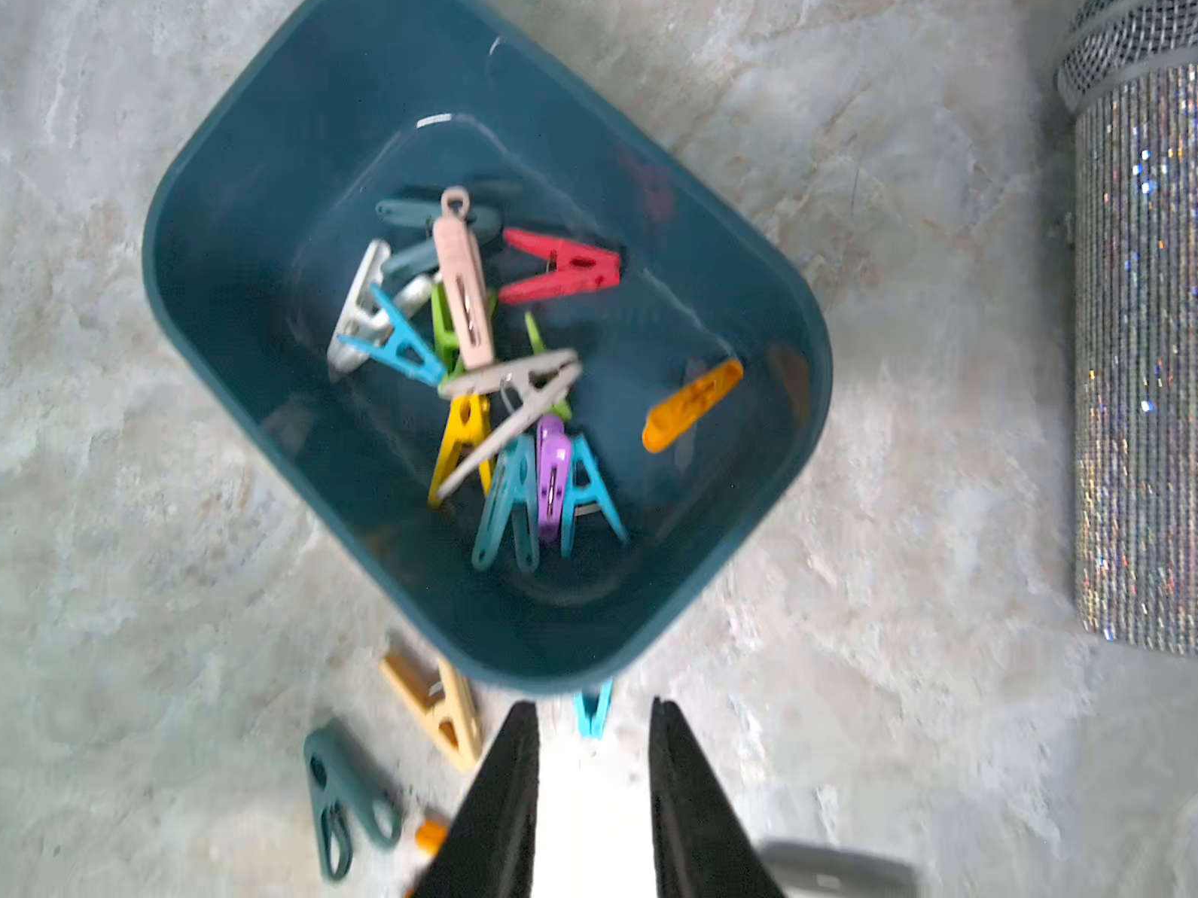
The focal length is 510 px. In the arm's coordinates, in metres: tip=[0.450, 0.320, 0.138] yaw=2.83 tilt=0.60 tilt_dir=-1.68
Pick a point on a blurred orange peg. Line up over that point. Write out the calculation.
Blurred orange peg: pixel (693, 406)
Spot straight below the gripper: (609, 640)
Gap right in the picture ≈ 0.031 m
Gap up in the picture ≈ 0.079 m
Picture right, in the arm's axes = (cos(yaw), sin(yaw)) = (cos(2.83), sin(2.83)) = (-0.952, 0.307)
Picture up, in the arm's axes = (-sin(yaw), cos(yaw)) = (-0.307, -0.952)
Move = gap right * picture right + gap up * picture up = 0.031 * (-0.952, 0.307) + 0.079 * (-0.307, -0.952) = (-0.054, -0.066) m
New position = tip + move = (0.450, 0.320) + (-0.054, -0.066) = (0.396, 0.254) m
Length of the move = sqrt((-0.054)^2 + (-0.066)^2) = 0.085 m
Lined up before the move (within 0.02 m)? 0.085 >= 0.02, so no
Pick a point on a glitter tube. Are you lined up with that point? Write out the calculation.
Glitter tube: pixel (1155, 346)
Spot straight below the gripper: (609, 640)
Gap right in the picture ≈ 0.182 m
Gap up in the picture ≈ 0.091 m
Picture right, in the arm's axes = (cos(yaw), sin(yaw)) = (cos(2.83), sin(2.83)) = (-0.952, 0.307)
Picture up, in the arm's axes = (-sin(yaw), cos(yaw)) = (-0.307, -0.952)
Move = gap right * picture right + gap up * picture up = 0.182 * (-0.952, 0.307) + 0.091 * (-0.307, -0.952) = (-0.201, -0.031) m
New position = tip + move = (0.450, 0.320) + (-0.201, -0.031) = (0.249, 0.289) m
Length of the move = sqrt((-0.201)^2 + (-0.031)^2) = 0.203 m
Lined up (within 0.02 m)? 0.203 >= 0.02, so no
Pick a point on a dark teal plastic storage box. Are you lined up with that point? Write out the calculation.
Dark teal plastic storage box: pixel (318, 150)
Spot straight below the gripper: (609, 640)
Gap right in the picture ≈ -0.143 m
Gap up in the picture ≈ 0.196 m
Picture right, in the arm's axes = (cos(yaw), sin(yaw)) = (cos(2.83), sin(2.83)) = (-0.952, 0.307)
Picture up, in the arm's axes = (-sin(yaw), cos(yaw)) = (-0.307, -0.952)
Move = gap right * picture right + gap up * picture up = -0.143 * (-0.952, 0.307) + 0.196 * (-0.307, -0.952) = (0.076, -0.230) m
New position = tip + move = (0.450, 0.320) + (0.076, -0.230) = (0.526, 0.090) m
Length of the move = sqrt(0.076^2 + (-0.230)^2) = 0.242 m
Lined up (within 0.02 m)? 0.242 >= 0.02, so no
